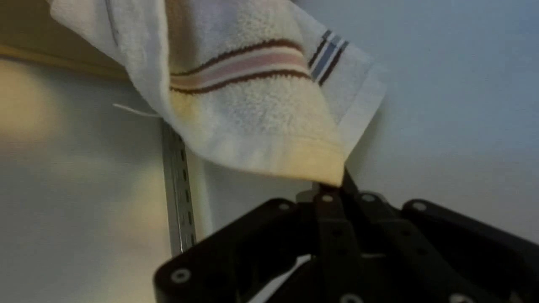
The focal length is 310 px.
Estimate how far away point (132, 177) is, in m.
0.452
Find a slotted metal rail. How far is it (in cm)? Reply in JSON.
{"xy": [179, 189], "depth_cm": 47.6}
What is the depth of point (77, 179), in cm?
40.9
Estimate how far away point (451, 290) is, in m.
0.071
